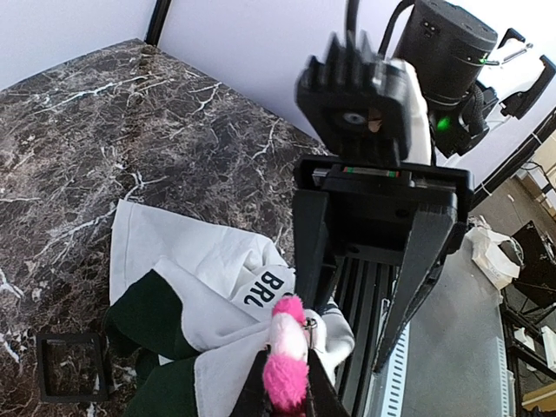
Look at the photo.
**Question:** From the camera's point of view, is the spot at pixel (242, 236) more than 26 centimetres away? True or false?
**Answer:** true

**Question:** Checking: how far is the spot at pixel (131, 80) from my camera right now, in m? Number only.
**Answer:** 0.544

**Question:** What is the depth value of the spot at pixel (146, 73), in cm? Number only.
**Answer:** 58.2

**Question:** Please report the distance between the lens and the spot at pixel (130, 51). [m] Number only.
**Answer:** 0.615

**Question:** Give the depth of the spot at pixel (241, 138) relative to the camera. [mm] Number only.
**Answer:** 576

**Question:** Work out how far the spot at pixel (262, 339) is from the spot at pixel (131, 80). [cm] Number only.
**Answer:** 61.4

